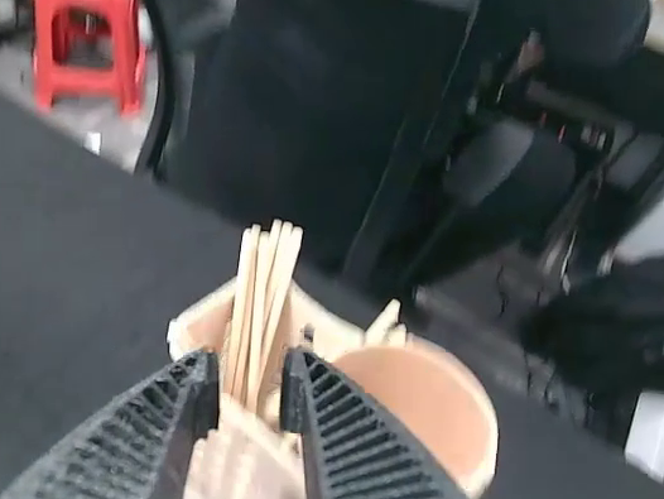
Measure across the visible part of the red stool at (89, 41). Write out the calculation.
Real span ≈ 31.5 cm
Edge pixels: (35, 41), (139, 41)
Span in pixels = 139 - 35 = 104 px
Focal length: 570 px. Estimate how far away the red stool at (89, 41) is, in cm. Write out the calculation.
Depth = focal length * real span / span in pixels = 570 * 31.5 / 104 = 172.6 cm
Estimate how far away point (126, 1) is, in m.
1.687
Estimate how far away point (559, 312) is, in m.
1.329
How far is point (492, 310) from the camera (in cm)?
144.5
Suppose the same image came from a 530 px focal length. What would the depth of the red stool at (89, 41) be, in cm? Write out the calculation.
Depth = focal length * real span / span in pixels = 530 * 31.5 / 104 = 160.5 cm
